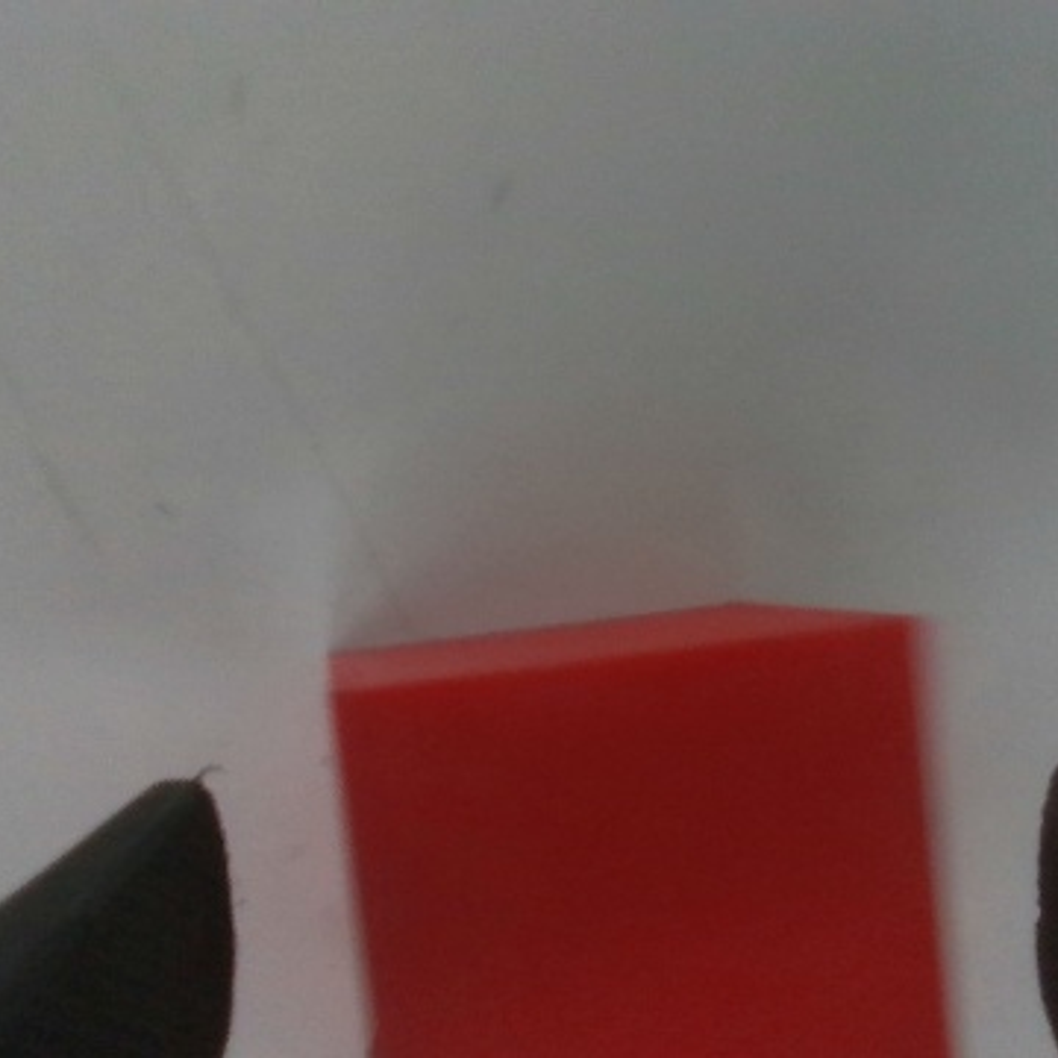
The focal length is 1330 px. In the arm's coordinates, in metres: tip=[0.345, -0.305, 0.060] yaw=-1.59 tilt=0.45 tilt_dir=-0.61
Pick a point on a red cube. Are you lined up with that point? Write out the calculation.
Red cube: at (648, 839)
Spot straight below the gripper: (631, 876)
Offset right in the image ~ 0.002 m
Offset up in the image ~ 0.004 m
Image right, in the arm's axes = (cos(yaw), sin(yaw)) = (cos(-1.59), sin(-1.59)) = (-0.019, -1.000)
Image up, in the arm's axes = (-sin(yaw), cos(yaw)) = (1.000, -0.019)
Move = offset right * image right + offset up * image up = 0.002 * (-0.019, -1.000) + 0.004 * (1.000, -0.019) = (0.004, -0.002) m
New position = tip + move = (0.345, -0.305) + (0.004, -0.002) = (0.349, -0.307) m
Length of the move = sqrt(0.004**2 + (-0.002)**2) = 0.004 m
Lined up (within 0.02 m)? 0.004 < 0.02, so yes
